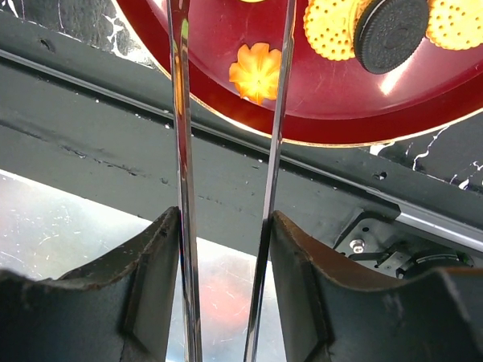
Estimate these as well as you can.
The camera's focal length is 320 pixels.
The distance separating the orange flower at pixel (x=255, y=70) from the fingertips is twelve centimetres.
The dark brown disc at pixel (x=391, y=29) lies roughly fourteen centimetres from the fingertips.
